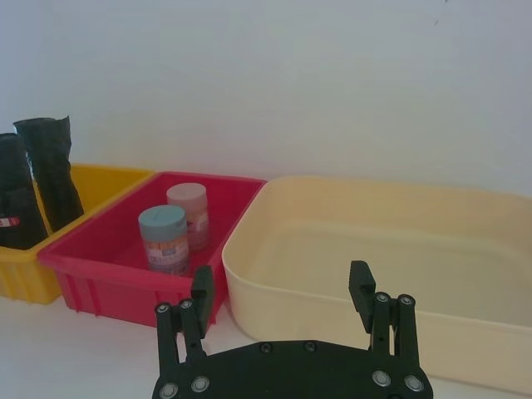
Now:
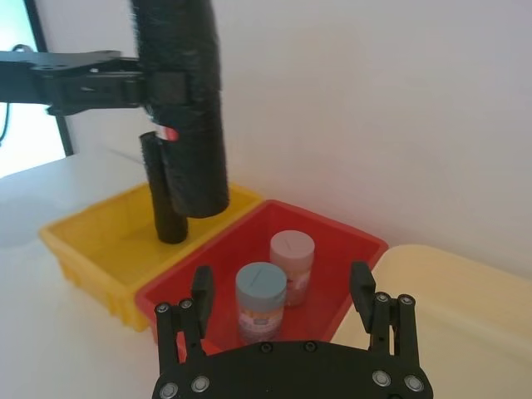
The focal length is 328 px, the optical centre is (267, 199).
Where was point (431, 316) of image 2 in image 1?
[313, 231]
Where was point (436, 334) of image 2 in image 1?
[319, 241]
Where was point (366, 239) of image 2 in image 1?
[250, 182]
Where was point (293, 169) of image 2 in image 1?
[178, 144]
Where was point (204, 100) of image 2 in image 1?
moved
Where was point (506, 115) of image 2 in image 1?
[325, 61]
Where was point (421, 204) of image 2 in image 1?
[288, 147]
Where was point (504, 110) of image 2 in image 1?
[324, 58]
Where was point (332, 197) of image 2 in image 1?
[218, 161]
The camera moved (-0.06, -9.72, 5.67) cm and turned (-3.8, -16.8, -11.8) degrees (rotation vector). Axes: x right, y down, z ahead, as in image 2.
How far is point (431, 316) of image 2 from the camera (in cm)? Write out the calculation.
Same point in image 1: (313, 231)
Lens distortion: small
With the camera's turn undone = (313, 231) rotated by (3.8, 16.8, 11.8) degrees = (411, 231)
Shift in y = 231 − 316 = -85 px
Pixels from centre = 231 − 199 = 32 px
Depth = (focal length × move down − pixels from centre × move ahead) / shift = (328 × (-9.72) − 32 × 5.67) / (-85) = (-3188.16 − 181.44) / (-85) = -3369.6 / (-85) = 39.6 cm
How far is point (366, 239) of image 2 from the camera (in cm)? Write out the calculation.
Same point in image 1: (250, 182)
Lens distortion: small
With the camera's turn undone = (250, 182) rotated by (3.8, 16.8, 11.8) degrees = (354, 166)
Shift in y = 166 − 239 = -73 px
Pixels from centre = 166 − 199 = -33 px
Depth = (focal length × move down − pixels from centre × move ahead) / shift = (328 × (-9.72) − (-33) × 5.67) / (-73) = (-3188.16 − (-187.11)) / (-73) = -3001.05 / (-73) = 41.1 cm
